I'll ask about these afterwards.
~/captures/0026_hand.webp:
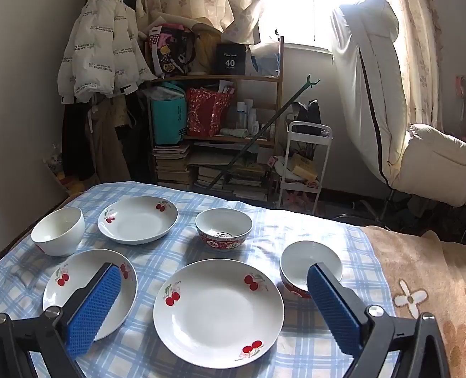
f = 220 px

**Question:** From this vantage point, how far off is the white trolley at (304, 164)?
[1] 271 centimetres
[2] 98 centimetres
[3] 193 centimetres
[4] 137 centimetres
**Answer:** 2

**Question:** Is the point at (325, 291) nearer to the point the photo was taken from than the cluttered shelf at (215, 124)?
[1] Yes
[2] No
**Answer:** 1

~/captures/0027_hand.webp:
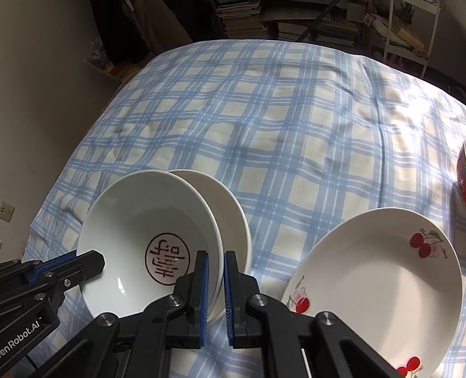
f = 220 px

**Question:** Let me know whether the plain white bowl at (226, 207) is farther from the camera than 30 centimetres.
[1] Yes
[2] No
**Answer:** 2

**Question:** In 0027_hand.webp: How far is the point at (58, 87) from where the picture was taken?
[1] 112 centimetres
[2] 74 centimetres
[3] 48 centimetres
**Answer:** 2

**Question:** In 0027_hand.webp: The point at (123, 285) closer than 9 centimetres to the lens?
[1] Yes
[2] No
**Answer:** 2

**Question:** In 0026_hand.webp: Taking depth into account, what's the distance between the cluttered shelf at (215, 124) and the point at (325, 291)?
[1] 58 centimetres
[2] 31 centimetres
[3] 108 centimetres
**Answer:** 3

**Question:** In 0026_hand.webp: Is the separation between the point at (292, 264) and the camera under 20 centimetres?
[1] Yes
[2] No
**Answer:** 2

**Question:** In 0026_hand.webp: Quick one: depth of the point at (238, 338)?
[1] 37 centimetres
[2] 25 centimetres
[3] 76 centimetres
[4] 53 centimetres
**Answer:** 2

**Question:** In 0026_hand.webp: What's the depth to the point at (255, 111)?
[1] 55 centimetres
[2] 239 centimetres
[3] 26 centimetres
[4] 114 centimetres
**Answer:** 4

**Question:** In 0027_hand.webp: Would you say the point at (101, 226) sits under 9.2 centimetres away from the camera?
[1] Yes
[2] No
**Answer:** 2

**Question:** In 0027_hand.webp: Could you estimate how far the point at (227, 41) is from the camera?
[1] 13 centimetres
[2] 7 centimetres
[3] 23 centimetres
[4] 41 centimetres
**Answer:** 4

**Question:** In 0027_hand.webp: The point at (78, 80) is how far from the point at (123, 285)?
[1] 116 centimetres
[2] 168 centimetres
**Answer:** 1

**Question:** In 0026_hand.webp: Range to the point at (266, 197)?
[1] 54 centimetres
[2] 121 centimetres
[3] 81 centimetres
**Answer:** 2

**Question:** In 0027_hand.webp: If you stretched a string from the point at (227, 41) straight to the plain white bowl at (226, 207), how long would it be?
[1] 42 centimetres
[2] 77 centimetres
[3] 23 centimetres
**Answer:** 1

